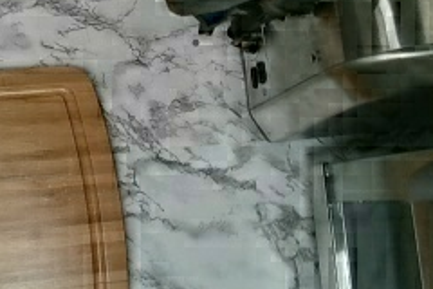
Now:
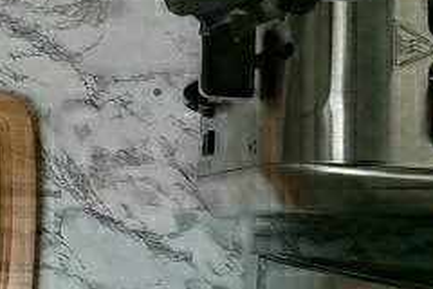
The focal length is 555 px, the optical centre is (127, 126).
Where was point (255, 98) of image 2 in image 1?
[310, 15]
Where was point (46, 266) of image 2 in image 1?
[129, 214]
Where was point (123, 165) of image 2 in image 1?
[179, 113]
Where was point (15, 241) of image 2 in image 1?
[101, 194]
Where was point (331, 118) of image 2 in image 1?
[385, 14]
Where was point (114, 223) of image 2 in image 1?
[181, 165]
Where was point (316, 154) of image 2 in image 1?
[375, 48]
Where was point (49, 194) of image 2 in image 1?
[119, 150]
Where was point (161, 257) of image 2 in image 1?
[229, 188]
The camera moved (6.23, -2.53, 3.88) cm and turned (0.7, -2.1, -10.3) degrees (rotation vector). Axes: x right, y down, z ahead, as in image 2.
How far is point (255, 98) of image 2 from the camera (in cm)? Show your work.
Same point in image 1: (310, 15)
Lens distortion: small
Corrected for the turn = (310, 15) rotated by (-0.7, 2.1, 10.3) degrees = (349, 57)
Disparity in x = 349 - 255 = 94 px
Pixels from centre = 349 - 127 = 222 px
Depth = (focal length · move right - pixels from centre · move ahead) / disparity = (555 · 6.23 - 222 · 3.88) / 94 = (3457.65 - 861.36) / 94 = 2596.29 / 94 = 27.6 cm
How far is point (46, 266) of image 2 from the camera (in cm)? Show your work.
Same point in image 1: (129, 214)
Lens distortion: small
Corrected for the turn = (129, 214) rotated by (-0.7, 2.1, 10.3) degrees = (133, 222)
Disparity in x = 133 - 46 = 87 px
Pixels from centre = 133 - 127 = 6 px
Depth = (focal length · move right - pixels from centre · move ahead) / disparity = (555 · 6.23 - 6 · 3.88) / 87 = (3457.65 - 23.28) / 87 = 3434.37 / 87 = 39.5 cm
